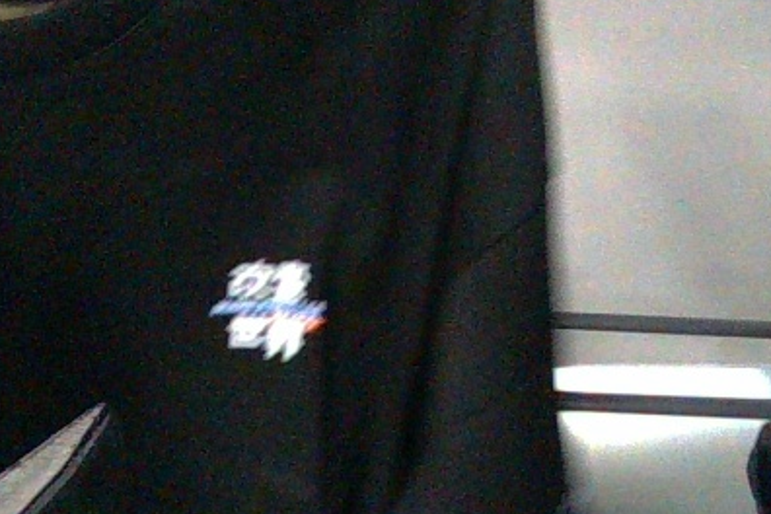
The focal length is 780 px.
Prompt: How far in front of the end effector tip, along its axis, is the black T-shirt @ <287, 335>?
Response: ~7.1 inches.

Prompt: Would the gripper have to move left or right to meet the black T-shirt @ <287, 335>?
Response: Left.

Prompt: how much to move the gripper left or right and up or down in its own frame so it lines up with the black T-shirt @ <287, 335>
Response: Left 1.5 inches, down 4.0 inches.

